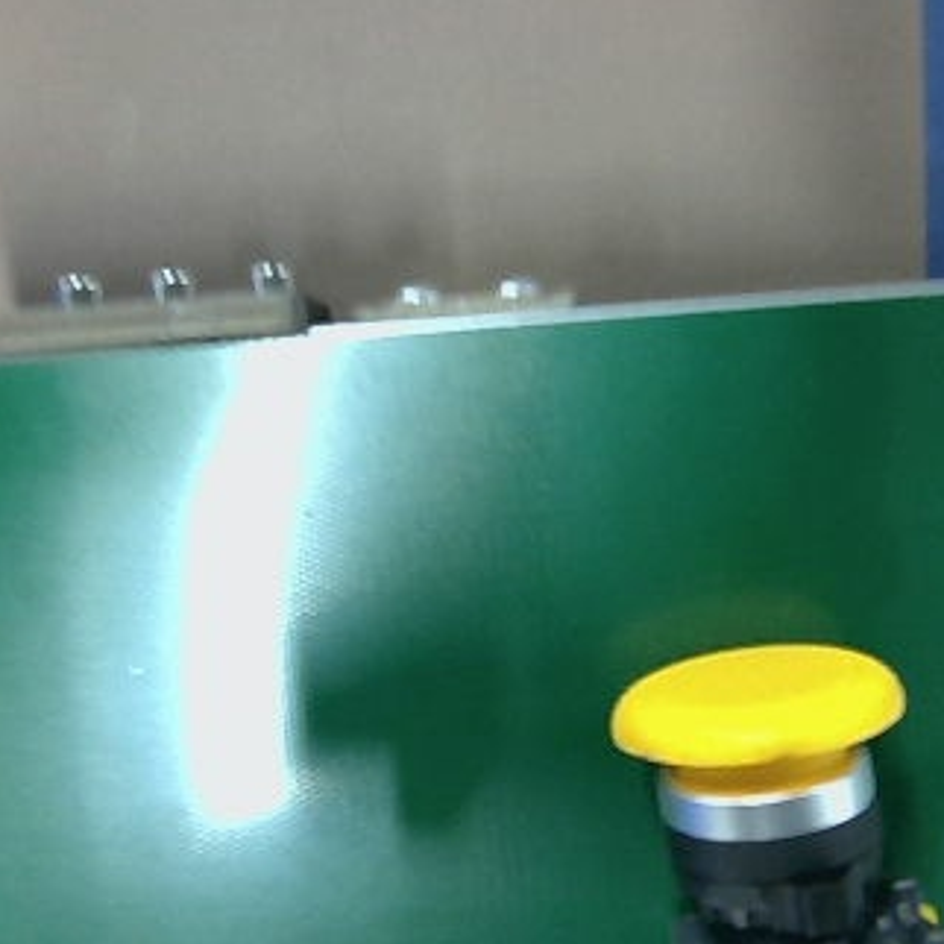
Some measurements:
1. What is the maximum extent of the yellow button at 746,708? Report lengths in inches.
It comes to about 2 inches.
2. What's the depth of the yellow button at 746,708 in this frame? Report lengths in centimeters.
That's 20 centimeters.
